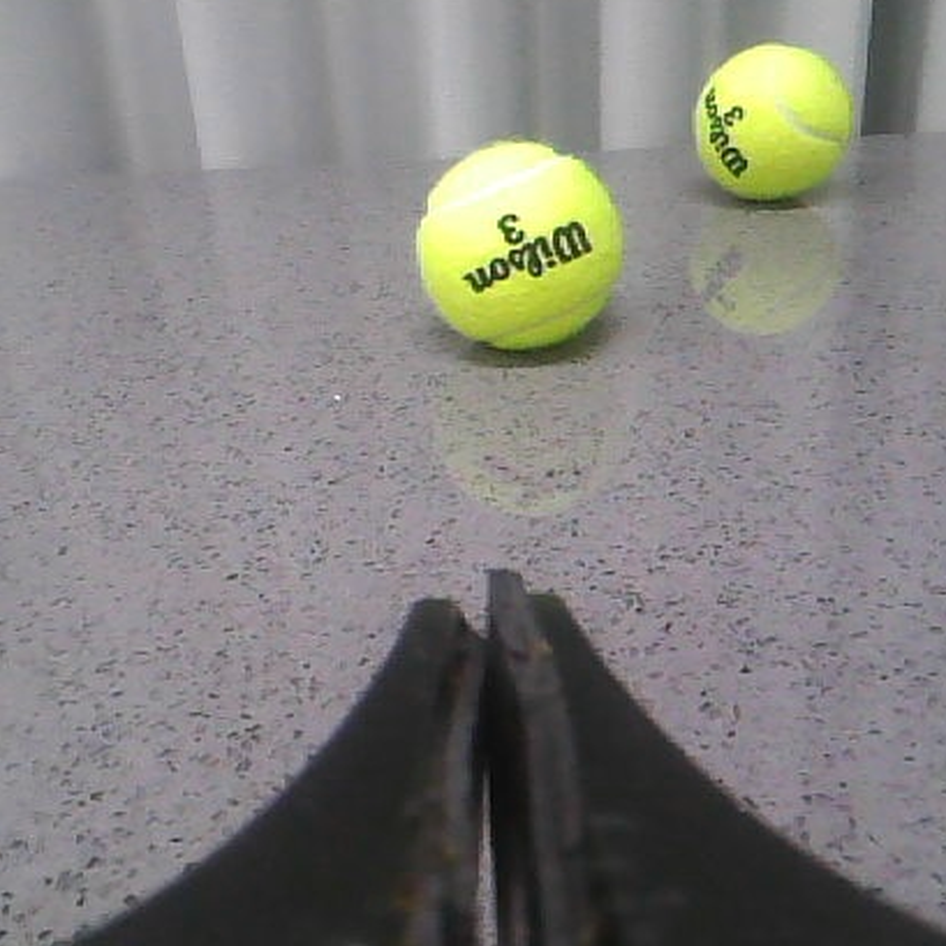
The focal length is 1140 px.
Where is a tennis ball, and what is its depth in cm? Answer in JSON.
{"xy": [521, 227], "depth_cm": 33.3}
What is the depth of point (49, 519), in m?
0.293
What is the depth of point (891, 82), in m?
0.604
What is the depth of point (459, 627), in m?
0.104
